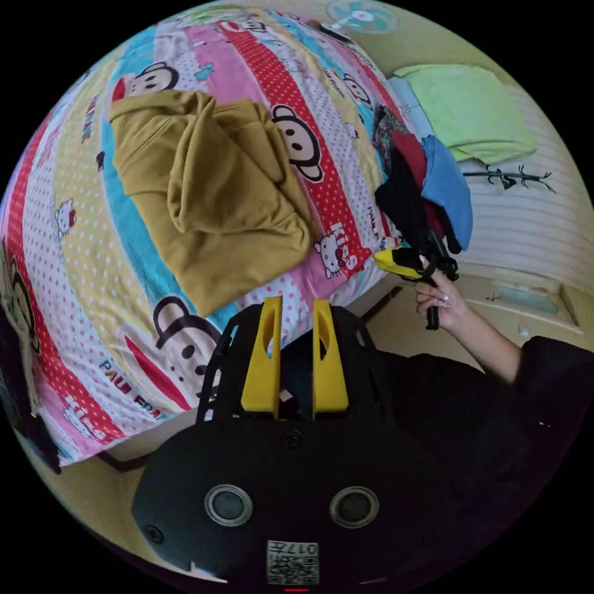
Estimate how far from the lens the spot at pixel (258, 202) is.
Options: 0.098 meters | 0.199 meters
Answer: 0.199 meters
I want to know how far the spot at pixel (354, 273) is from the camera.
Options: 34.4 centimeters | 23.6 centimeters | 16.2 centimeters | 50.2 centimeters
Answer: 34.4 centimeters
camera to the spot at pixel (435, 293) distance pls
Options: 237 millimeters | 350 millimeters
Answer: 237 millimeters
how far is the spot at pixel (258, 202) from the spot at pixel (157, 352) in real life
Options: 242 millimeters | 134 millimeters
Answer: 242 millimeters
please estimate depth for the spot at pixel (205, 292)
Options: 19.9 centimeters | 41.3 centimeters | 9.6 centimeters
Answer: 19.9 centimeters
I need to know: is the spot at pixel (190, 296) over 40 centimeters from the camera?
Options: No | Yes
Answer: No
